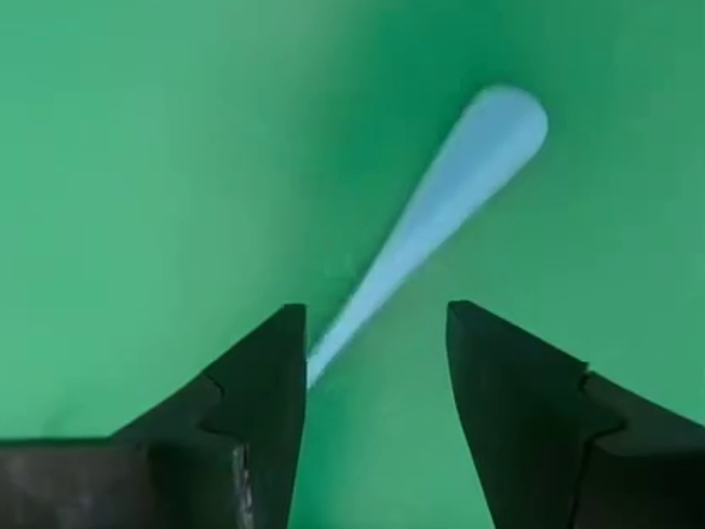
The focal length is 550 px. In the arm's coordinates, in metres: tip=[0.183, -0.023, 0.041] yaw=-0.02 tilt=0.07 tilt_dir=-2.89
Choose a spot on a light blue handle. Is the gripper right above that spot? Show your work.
Light blue handle: pixel (435, 217)
Spot straight below the gripper: (377, 244)
Error right in the picture ≈ 0.015 m
Error up in the picture ≈ 0.009 m
Picture right, in the arm's axes = (cos(yaw), sin(yaw)) = (cos(-0.02), sin(-0.02)) = (1.000, -0.020)
Picture up, in the arm's axes = (-sin(yaw), cos(yaw)) = (0.020, 1.000)
Move = error right · picture right + error up · picture up = 0.015 · (1.000, -0.020) + 0.009 · (0.020, 1.000) = (0.015, 0.009) m
Goal = tip + move = (0.183, -0.023) + (0.015, 0.009) = (0.198, -0.014) m
Length of the move = √(0.015² + 0.009²) = 0.017 m
Lined up (within 0.02 m)? 0.017 < 0.02, so yes
